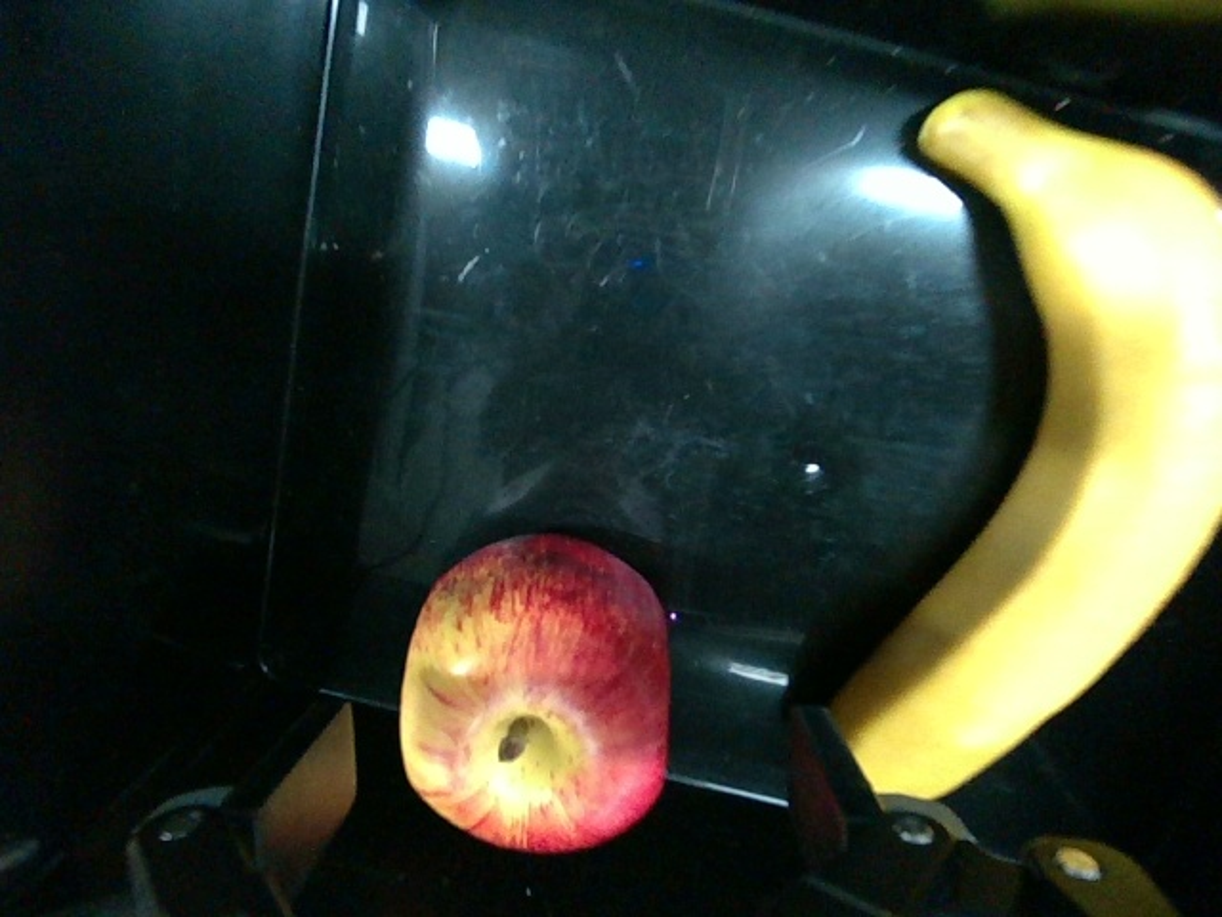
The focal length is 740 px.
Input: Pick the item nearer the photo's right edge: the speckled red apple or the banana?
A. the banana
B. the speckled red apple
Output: A. the banana
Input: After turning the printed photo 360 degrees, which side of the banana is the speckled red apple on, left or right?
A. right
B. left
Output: B. left
